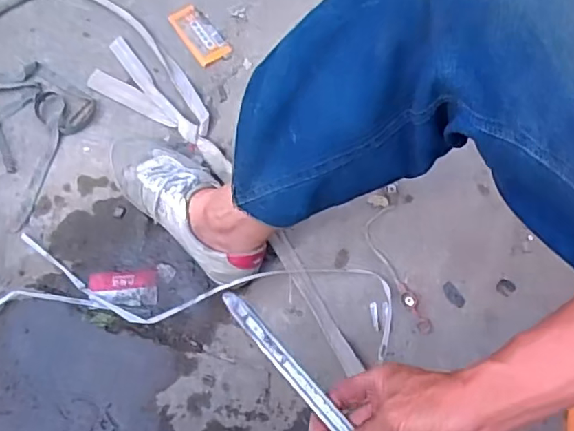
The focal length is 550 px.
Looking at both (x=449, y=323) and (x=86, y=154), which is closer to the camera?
(x=449, y=323)

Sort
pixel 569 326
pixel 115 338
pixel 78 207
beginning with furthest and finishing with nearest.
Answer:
pixel 78 207 > pixel 115 338 > pixel 569 326

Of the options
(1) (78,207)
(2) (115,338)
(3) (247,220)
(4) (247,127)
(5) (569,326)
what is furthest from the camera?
(1) (78,207)

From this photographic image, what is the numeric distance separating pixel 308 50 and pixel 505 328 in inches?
17.04

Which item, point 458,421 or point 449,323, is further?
point 449,323

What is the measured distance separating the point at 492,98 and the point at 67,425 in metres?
0.61

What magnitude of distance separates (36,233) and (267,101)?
431 mm

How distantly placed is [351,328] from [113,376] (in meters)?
0.31

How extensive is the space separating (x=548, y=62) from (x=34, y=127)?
2.346ft

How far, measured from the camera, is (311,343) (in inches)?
27.65

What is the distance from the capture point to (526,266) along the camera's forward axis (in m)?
0.72

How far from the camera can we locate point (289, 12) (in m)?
0.88

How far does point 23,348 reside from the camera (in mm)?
721

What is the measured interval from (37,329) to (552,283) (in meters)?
0.67

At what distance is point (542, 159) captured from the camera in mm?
393

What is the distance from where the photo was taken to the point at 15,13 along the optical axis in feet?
2.91

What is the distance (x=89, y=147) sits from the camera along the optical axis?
32.37 inches

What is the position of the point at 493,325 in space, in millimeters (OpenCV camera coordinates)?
(264, 140, 688)

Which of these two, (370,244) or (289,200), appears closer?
(289,200)

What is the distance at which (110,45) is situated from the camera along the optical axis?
0.87m

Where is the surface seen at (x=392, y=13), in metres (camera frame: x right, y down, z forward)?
(0.078, -0.148, 0.405)

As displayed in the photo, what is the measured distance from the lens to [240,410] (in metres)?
0.68

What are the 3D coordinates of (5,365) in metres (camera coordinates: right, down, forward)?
(-0.357, 0.191, 0.714)
